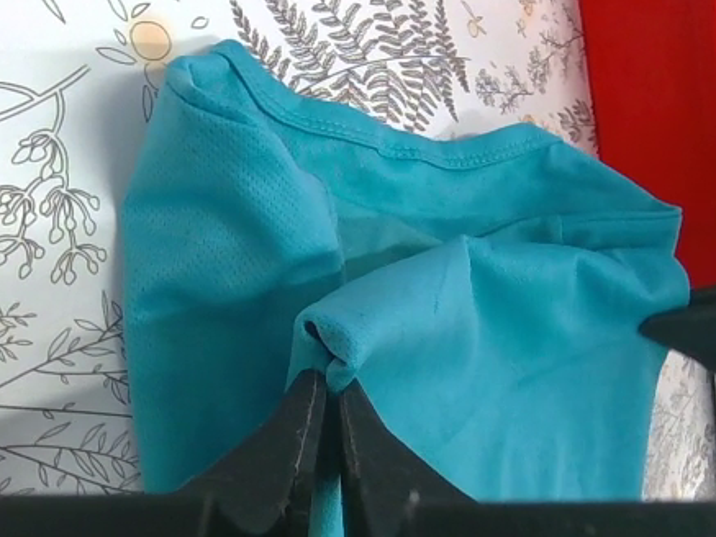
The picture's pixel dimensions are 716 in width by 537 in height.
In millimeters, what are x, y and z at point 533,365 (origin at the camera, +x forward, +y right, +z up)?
(273, 74, -41)

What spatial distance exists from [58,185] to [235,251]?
0.047 meters

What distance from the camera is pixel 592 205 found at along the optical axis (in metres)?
0.293

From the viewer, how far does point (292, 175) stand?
0.576 feet

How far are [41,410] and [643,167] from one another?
1.182 feet

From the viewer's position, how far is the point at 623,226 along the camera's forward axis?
11.33 inches

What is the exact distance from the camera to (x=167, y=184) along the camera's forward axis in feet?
0.554

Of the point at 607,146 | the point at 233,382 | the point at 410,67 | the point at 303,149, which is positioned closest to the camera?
the point at 233,382

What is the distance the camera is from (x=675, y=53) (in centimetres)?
36.8

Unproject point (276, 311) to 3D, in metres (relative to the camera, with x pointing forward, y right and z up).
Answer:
(0.183, -0.023, -0.012)

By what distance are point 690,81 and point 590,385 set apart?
0.189 metres

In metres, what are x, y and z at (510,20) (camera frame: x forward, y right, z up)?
(0.343, 0.079, 0.128)

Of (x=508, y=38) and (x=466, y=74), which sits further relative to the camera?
(x=508, y=38)

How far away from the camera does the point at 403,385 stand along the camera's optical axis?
20.7cm

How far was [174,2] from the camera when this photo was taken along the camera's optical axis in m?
0.190

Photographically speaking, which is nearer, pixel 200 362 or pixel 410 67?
pixel 200 362

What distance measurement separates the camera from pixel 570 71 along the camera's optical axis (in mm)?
394

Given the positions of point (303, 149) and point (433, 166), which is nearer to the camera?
point (303, 149)

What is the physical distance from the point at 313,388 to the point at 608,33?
0.353 m

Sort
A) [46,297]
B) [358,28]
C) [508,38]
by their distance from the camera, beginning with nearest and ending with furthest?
[46,297]
[358,28]
[508,38]

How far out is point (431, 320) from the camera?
20.6 centimetres

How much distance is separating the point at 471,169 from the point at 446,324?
87mm

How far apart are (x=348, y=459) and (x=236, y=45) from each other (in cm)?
14.6
